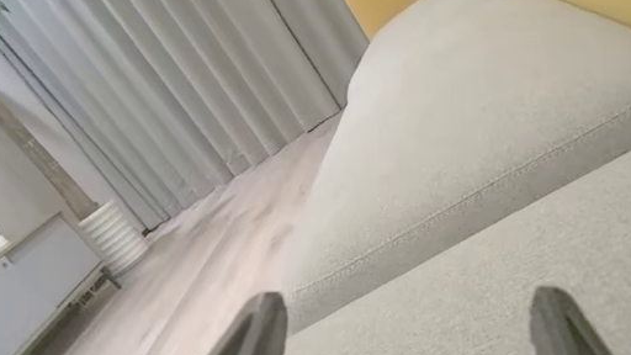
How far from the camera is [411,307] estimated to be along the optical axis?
40.2 centimetres

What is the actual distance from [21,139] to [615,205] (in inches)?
144.42

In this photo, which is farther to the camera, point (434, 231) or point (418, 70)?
point (418, 70)

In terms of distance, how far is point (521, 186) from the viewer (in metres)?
0.612

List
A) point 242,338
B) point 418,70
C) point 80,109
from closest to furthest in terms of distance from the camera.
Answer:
point 242,338
point 418,70
point 80,109

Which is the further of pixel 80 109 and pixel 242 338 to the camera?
pixel 80 109

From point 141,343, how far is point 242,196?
1.351m

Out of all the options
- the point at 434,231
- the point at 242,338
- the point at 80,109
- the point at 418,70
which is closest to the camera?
the point at 242,338

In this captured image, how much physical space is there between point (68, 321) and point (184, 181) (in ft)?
4.235

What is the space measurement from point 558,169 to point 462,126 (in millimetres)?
171

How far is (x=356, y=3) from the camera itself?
2.946m

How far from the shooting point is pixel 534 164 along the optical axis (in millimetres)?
612

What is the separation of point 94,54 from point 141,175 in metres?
0.808

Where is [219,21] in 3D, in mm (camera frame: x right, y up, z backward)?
(-565, 932, -3956)

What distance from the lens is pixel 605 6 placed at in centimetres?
95.9

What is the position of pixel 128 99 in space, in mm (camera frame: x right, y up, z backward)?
(-1188, 487, -4207)

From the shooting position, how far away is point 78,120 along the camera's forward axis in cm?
430.7

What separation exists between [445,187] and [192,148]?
3.717 metres

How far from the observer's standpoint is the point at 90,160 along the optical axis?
4.371m

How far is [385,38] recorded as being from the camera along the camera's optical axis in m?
2.342

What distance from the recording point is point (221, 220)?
3.229m

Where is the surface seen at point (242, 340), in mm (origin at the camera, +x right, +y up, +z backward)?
(-12, -26, -98)
